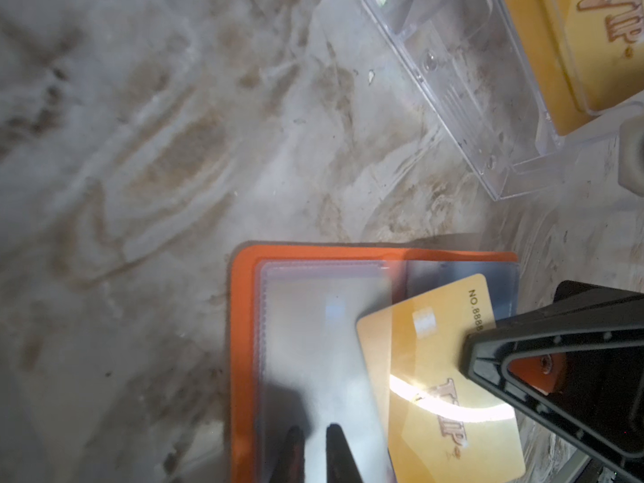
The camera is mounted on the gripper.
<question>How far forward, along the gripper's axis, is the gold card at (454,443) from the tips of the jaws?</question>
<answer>The remaining forward travel before the fingers are even with the gold card at (454,443) is 0.7 in.</answer>
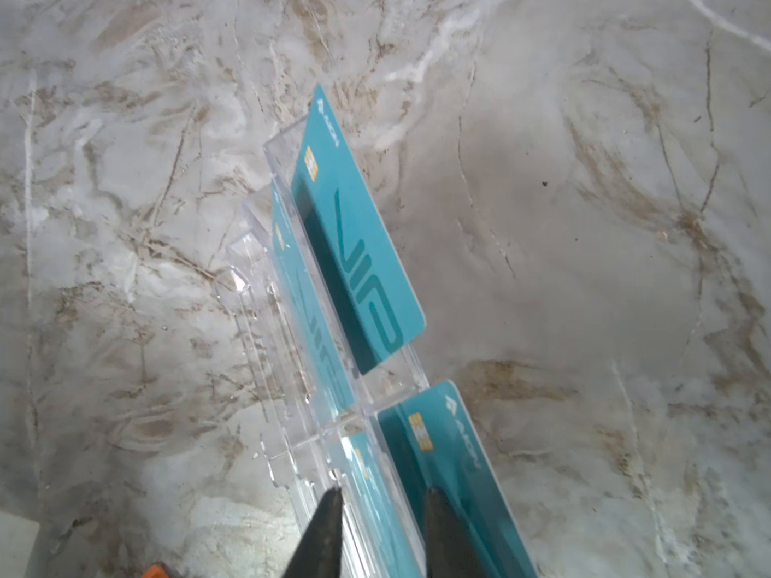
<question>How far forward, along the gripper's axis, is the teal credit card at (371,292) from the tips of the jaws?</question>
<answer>The remaining forward travel before the fingers are even with the teal credit card at (371,292) is 1.9 in.</answer>
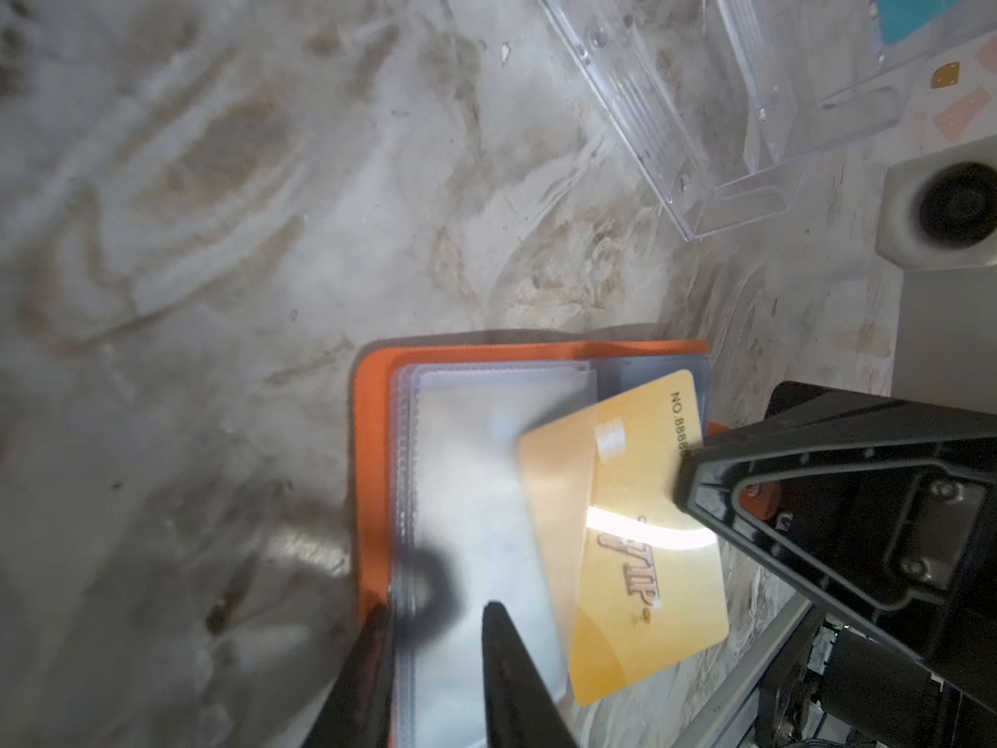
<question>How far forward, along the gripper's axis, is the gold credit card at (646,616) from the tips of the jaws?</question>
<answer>The remaining forward travel before the fingers are even with the gold credit card at (646,616) is 0.9 in.</answer>
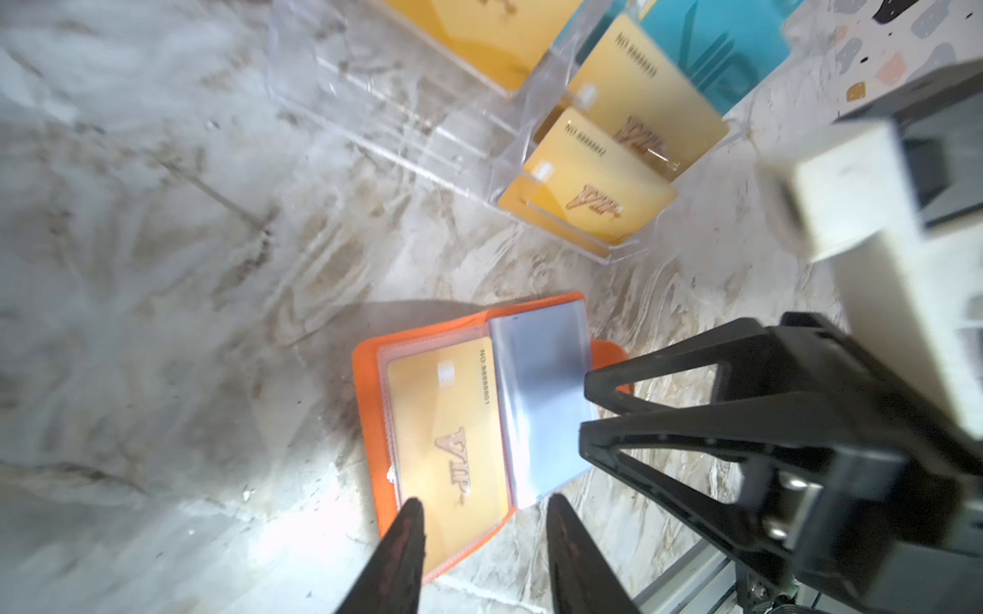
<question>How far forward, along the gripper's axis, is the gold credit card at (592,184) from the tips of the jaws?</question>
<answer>The remaining forward travel before the fingers are even with the gold credit card at (592,184) is 5.0 in.</answer>
